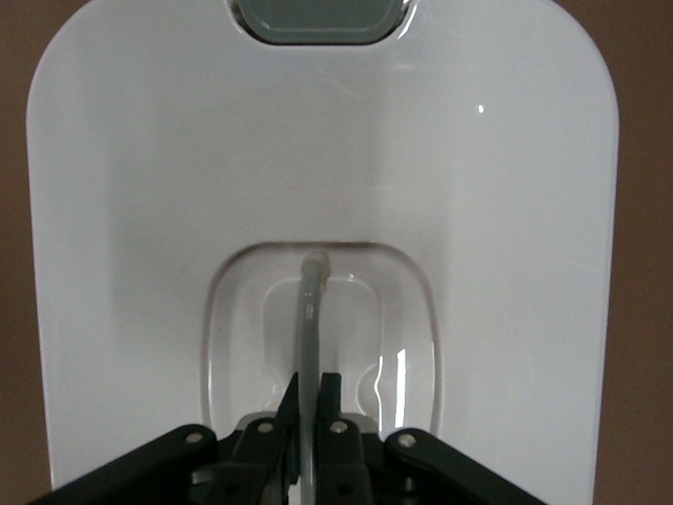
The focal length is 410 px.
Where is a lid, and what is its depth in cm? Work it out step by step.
Pixel: (315, 137)
Edge pixels: (34, 252), (611, 252)
Span in the image = 611 - 34 = 577 px
True span: about 23.6 cm
Distance = focal length * true span / span in the image = 410 * 23.6 / 577 = 16.8 cm
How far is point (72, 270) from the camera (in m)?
0.168
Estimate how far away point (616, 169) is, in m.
0.158
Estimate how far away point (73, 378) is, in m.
0.174
